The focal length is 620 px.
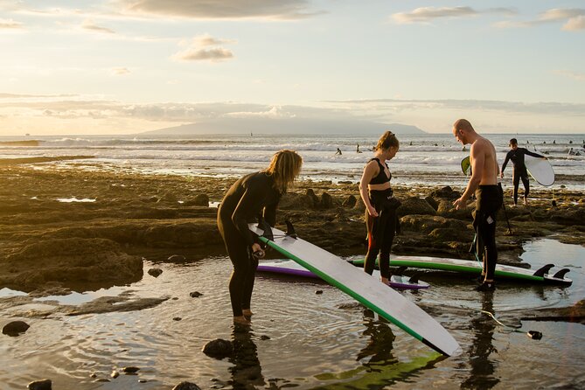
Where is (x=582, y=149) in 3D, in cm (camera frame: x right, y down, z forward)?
(2888, -448, 6128)

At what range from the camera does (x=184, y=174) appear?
33438 mm

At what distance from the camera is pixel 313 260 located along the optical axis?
675 centimetres

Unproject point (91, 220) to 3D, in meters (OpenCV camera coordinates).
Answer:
(-4.31, 0.55, 13.21)

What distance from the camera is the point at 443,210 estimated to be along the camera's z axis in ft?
50.6

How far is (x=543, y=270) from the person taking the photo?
873 cm

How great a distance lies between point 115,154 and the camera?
2362 inches

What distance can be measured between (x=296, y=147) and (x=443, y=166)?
25.3 meters

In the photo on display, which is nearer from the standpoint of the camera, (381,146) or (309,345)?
(309,345)

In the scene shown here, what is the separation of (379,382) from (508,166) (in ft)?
123

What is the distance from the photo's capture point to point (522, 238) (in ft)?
42.0

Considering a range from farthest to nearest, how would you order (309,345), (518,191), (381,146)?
(518,191)
(381,146)
(309,345)

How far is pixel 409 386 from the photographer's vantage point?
4.95m

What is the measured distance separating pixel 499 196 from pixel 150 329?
4828 millimetres

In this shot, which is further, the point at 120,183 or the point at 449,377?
the point at 120,183

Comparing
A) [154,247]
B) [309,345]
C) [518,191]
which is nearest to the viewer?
[309,345]

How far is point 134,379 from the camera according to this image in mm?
5109

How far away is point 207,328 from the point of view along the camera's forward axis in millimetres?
6516

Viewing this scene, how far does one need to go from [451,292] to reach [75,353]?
4.94 meters

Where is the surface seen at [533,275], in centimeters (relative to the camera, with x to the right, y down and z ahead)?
(345, 114, 880)

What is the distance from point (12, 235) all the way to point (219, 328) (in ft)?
20.9

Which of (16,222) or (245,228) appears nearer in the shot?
(245,228)

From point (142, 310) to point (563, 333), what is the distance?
4603 millimetres
